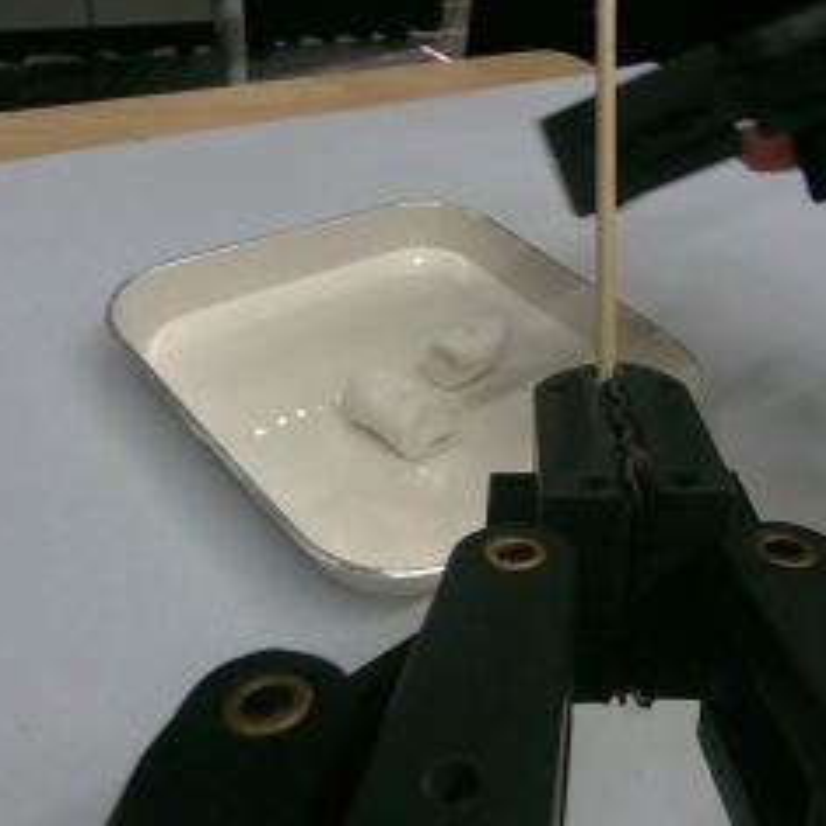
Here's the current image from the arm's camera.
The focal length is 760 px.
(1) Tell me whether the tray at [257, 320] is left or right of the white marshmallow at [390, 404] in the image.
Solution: left
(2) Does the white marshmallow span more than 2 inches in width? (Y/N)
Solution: N
